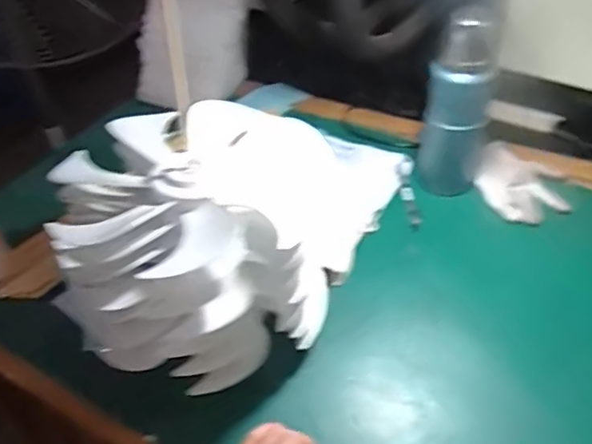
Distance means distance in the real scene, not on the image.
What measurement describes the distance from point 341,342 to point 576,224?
0.367 meters

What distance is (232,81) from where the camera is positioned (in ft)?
3.361

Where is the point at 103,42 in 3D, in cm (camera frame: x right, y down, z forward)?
(-37.0, -34.5, 107.3)

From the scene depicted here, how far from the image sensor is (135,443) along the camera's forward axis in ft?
1.863

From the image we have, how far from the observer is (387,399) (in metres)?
0.603

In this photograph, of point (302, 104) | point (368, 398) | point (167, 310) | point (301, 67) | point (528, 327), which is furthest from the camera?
point (301, 67)

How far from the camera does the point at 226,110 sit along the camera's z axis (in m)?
0.638

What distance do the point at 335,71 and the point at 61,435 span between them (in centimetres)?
95.4

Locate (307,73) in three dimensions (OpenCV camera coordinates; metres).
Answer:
(0.025, -0.342, 1.301)

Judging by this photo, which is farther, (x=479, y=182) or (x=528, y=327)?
(x=479, y=182)

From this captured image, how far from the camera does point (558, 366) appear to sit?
0.646 m

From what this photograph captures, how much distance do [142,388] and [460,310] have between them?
38.1 cm

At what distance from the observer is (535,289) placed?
0.706 metres

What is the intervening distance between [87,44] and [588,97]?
0.887 m

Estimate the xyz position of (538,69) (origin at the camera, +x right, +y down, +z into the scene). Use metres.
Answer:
(0.348, -0.220, 0.831)

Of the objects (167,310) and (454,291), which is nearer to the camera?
(167,310)

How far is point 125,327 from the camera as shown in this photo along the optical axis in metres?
0.579

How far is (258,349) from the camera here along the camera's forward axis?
545 millimetres

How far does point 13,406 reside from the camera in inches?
35.57

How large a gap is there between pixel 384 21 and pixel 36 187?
26.08 inches

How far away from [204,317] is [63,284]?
302 mm

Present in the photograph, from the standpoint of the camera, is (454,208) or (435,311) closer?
(435,311)

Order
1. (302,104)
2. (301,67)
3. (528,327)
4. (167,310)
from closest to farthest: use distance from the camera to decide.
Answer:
(167,310), (528,327), (302,104), (301,67)
